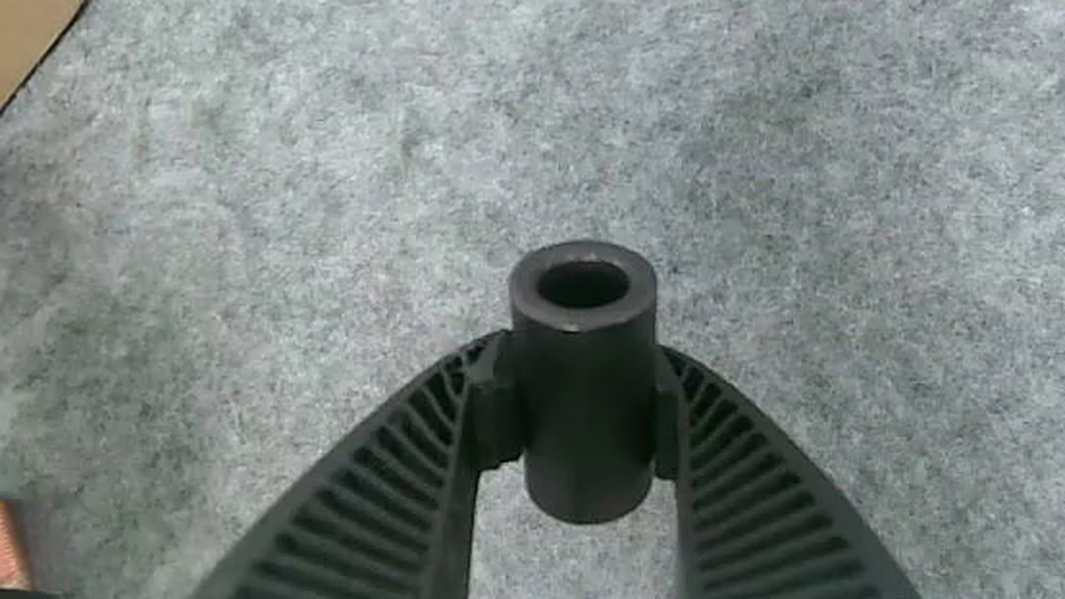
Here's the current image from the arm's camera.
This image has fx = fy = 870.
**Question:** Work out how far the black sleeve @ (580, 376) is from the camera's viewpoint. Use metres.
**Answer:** 0.11

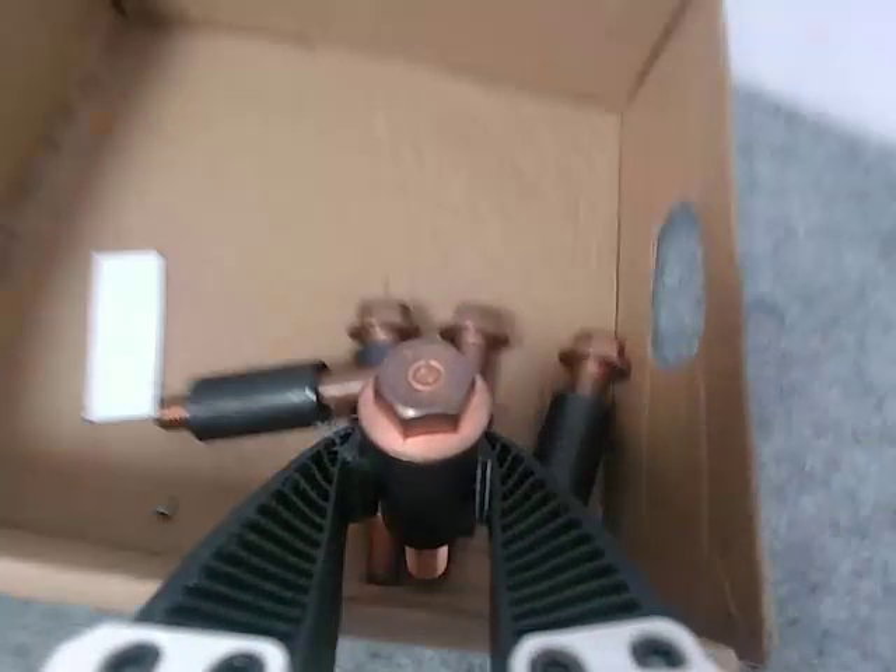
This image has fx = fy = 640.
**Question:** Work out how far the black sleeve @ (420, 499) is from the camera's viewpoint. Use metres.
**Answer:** 0.12

